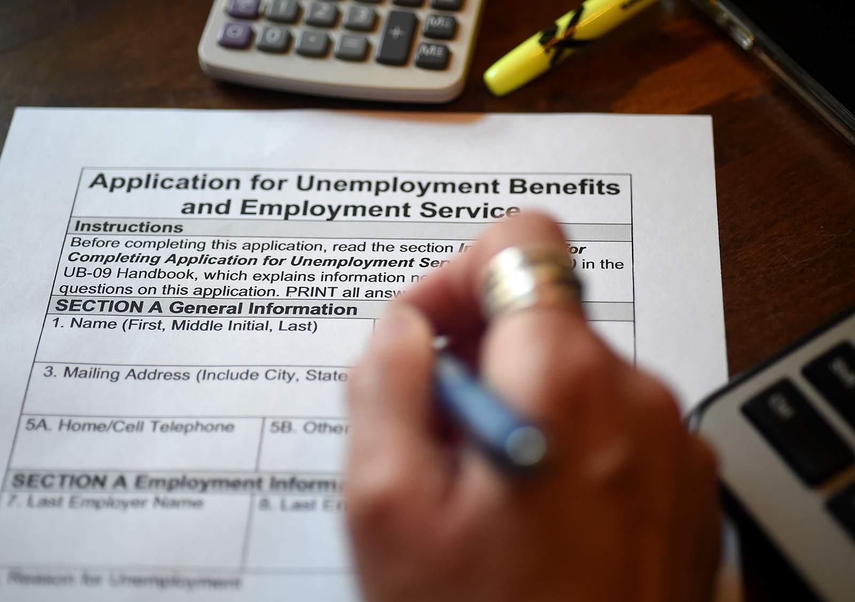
Input: What's the range from the camera to the gold wedding ring? [mm] No need to be exact. Spell it out.
Output: two hundred forty-six millimetres
Input: How far off is the pen @ (486, 416) from the gold wedding ring @ (528, 281)? [mm] No need to be exact. Spell it out.
Output: forty-two millimetres
Input: To pick up the pen @ (486, 416), how wide is it across? [mm] No need to be exact. Spell it out.
Output: eleven millimetres
Input: What's the z-distance of the pen @ (486, 416) from the camera? [mm] No need to be exact. Spell it out.
Output: two hundred twenty millimetres
Input: Need to know how long the gold wedding ring is before moving on. [mm] No need to be exact. Spell it out.
Output: twenty-five millimetres
